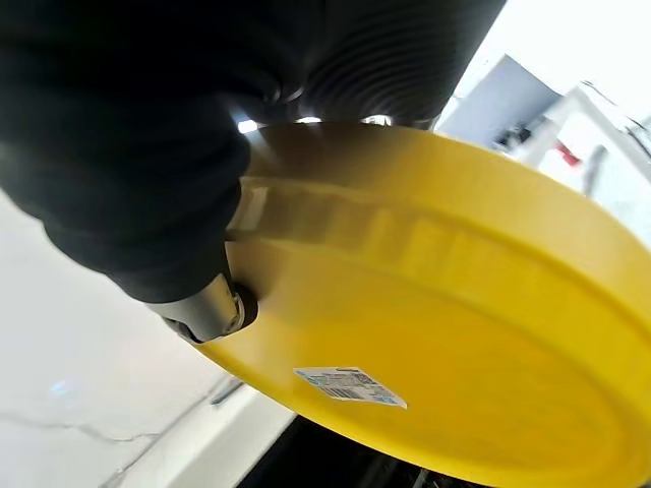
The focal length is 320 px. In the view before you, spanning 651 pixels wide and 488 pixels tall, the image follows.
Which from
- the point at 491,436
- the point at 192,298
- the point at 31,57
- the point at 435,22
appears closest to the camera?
the point at 31,57

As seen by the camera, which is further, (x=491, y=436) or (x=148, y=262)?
(x=491, y=436)

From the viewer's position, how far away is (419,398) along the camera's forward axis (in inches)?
6.33

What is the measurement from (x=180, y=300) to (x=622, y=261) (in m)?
0.10

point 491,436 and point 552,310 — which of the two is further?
point 491,436

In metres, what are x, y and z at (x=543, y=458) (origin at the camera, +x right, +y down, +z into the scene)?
(0.110, 0.093, 0.150)

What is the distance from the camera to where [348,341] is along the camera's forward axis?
0.14m

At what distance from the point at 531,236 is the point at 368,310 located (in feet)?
0.19

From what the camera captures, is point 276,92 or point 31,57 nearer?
point 31,57

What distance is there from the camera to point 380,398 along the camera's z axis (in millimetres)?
176

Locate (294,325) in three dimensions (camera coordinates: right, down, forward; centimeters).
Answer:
(-0.7, 3.0, 14.7)

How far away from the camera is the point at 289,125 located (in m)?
0.08

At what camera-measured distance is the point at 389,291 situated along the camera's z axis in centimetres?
10.0

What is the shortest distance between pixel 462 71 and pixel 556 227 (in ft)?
0.14

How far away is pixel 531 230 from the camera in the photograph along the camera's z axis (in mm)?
64

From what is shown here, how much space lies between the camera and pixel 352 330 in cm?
12.8

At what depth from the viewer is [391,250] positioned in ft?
0.21

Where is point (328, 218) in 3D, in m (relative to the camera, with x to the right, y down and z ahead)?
(0.004, -0.009, 0.070)

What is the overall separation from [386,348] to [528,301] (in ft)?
0.25

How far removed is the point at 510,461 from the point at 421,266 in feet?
0.56

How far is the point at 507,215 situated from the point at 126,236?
2.89 inches

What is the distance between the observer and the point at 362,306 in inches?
4.35

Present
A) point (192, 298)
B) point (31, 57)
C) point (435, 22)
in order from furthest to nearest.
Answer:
point (192, 298)
point (435, 22)
point (31, 57)
